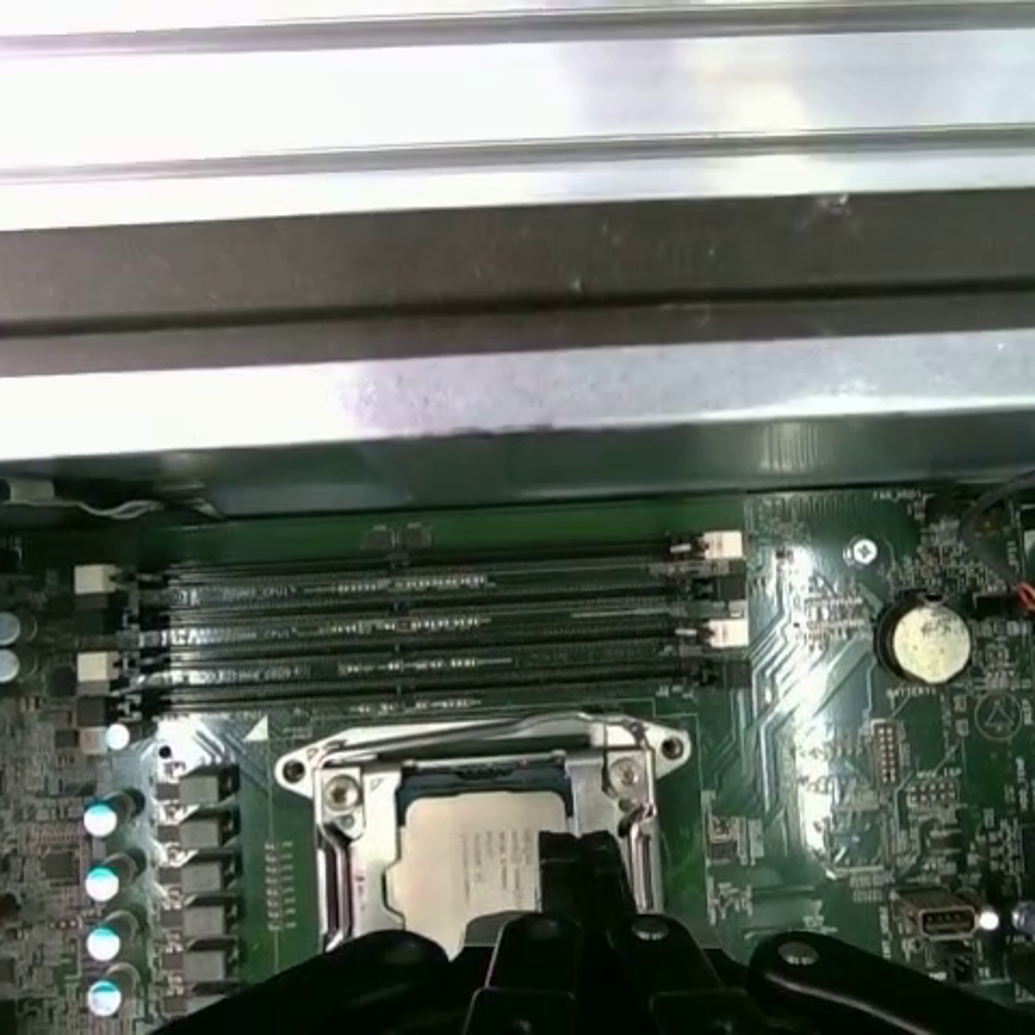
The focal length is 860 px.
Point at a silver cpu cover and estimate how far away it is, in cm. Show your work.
Position in the image: (434, 809)
Edges: (317, 848), (656, 820)
Size in the image = √((656 − 317)² + (848 − 820)²) = 340 px
Physical size ≈ 8.2 cm
Depth = focal length × physical size ÷ size in the image = 860 × 8.2 ÷ 340 = 20.7 cm
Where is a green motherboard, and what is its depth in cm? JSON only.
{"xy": [842, 663], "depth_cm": 21.7}
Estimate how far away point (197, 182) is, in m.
0.243
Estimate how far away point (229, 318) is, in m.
0.067
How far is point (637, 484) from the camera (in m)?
0.200
